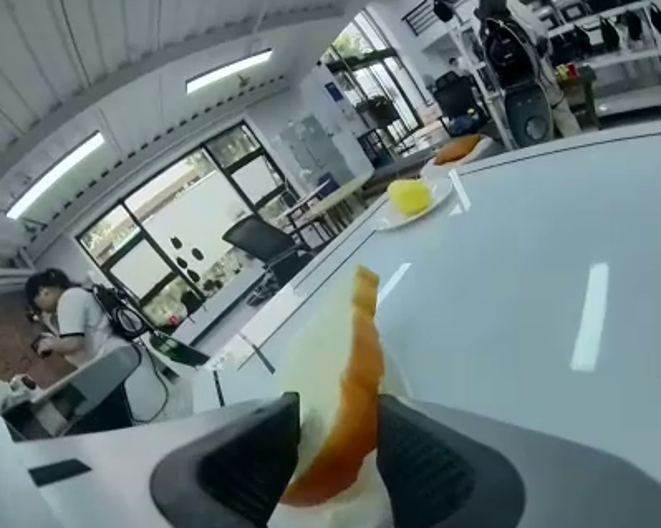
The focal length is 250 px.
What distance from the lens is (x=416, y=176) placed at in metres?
3.631

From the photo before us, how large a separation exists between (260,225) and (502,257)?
74.33 inches

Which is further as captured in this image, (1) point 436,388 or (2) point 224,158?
(2) point 224,158

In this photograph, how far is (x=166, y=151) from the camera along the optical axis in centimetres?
345.0

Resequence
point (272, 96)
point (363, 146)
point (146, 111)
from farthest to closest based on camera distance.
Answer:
point (363, 146) → point (272, 96) → point (146, 111)

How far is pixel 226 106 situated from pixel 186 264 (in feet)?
9.188

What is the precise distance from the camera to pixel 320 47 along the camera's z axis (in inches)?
137.58

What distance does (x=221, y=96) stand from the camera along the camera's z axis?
3485mm

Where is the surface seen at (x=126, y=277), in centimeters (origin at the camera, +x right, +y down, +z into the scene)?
(-325.3, 18.5, 334.7)

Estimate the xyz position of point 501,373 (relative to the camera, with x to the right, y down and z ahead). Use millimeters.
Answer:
(104, 66, 126)

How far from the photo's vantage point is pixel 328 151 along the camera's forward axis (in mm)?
4410

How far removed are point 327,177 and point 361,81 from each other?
251.9cm

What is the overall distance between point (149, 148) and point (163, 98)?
1.051 m

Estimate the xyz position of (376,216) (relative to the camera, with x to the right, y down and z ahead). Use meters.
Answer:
(0.096, -0.100, 0.505)

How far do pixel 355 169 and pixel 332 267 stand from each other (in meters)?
4.692

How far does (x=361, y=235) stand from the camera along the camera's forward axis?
469mm

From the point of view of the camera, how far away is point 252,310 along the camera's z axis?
3480 millimetres

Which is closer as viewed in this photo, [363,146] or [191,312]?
[191,312]

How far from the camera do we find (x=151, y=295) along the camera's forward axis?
11.713 ft

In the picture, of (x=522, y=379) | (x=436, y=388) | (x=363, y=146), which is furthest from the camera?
(x=363, y=146)

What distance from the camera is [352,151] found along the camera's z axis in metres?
4.710

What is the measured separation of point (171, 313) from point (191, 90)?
331.3 cm

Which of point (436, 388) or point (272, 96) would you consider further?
point (272, 96)
